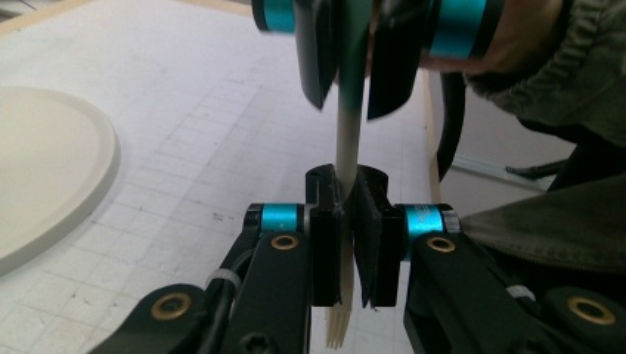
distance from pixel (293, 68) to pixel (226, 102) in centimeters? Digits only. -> 11.5
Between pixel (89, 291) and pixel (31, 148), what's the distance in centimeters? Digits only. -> 13.6
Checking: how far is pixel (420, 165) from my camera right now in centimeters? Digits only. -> 31.1
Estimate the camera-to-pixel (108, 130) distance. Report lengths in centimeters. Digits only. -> 27.1
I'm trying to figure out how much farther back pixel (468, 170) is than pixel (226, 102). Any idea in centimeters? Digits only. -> 93.7
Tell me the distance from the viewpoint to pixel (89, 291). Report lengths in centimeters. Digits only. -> 18.9
